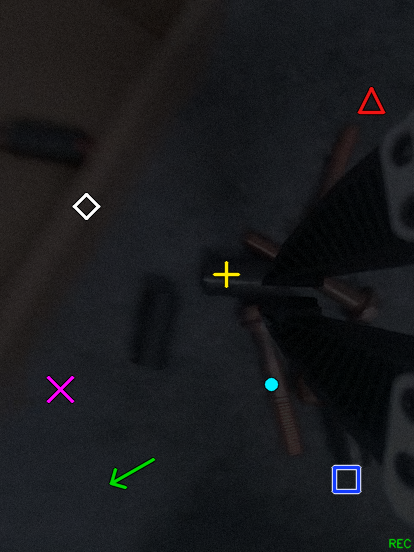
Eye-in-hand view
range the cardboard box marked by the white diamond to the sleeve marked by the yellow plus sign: 7.5 cm
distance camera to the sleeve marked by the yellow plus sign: 17.7 cm
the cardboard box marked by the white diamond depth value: 12.4 cm
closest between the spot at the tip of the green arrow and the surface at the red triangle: the spot at the tip of the green arrow
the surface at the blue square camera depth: 19.2 cm
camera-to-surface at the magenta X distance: 18.1 cm
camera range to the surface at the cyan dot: 18.2 cm
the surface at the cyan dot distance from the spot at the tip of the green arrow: 8.6 cm
